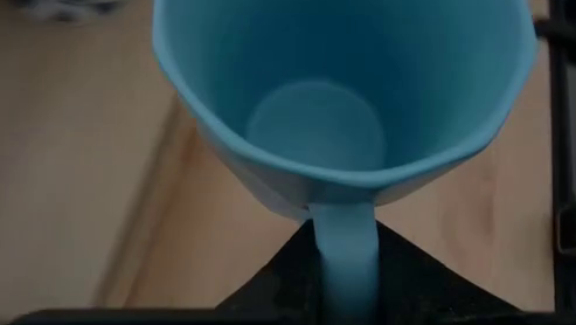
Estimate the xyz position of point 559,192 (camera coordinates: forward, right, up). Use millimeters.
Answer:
(339, 256, -28)

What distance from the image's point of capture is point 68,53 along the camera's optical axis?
0.185 meters

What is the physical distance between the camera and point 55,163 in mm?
162

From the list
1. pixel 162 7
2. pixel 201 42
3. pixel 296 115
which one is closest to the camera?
pixel 162 7

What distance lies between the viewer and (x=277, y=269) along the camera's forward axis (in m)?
0.073

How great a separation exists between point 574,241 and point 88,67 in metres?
0.362

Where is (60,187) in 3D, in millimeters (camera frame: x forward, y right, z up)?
(158, -92, -10)

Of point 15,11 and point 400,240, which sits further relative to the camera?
point 15,11

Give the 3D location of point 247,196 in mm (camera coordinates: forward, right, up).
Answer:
(314, -33, -29)

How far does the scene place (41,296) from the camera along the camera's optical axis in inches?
5.59

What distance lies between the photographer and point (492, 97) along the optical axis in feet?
0.304

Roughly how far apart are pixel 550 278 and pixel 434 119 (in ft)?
0.921

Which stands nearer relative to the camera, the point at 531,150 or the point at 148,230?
the point at 148,230

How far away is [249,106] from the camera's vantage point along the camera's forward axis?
146 mm

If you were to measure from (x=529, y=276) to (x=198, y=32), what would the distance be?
33.3cm

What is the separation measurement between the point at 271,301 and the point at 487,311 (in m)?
0.034

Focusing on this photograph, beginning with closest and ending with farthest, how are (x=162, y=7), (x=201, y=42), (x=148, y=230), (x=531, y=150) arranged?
(x=162, y=7) < (x=201, y=42) < (x=148, y=230) < (x=531, y=150)

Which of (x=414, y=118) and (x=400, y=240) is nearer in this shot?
(x=400, y=240)

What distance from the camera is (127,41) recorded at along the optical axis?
191mm

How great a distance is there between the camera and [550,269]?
30.9cm

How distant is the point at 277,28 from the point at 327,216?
0.248 ft

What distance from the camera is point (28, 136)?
166mm

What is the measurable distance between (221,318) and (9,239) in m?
0.152
